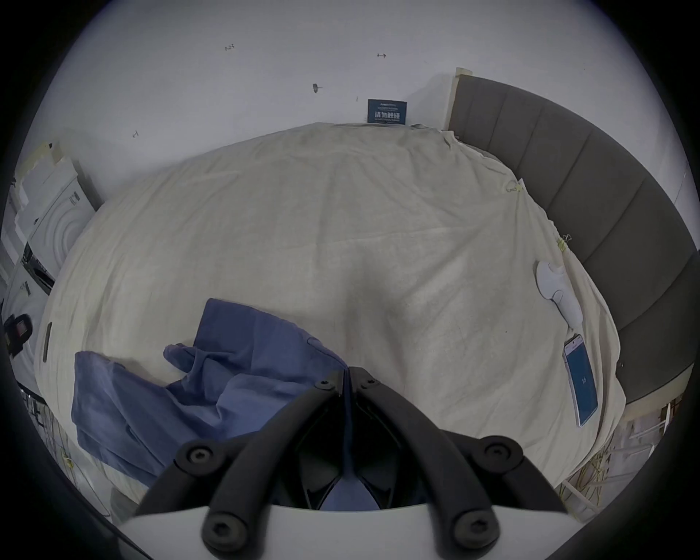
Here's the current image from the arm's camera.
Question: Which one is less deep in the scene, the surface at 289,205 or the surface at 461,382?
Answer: The surface at 461,382

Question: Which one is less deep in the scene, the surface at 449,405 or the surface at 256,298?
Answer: The surface at 449,405

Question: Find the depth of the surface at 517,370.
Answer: Around 193 mm

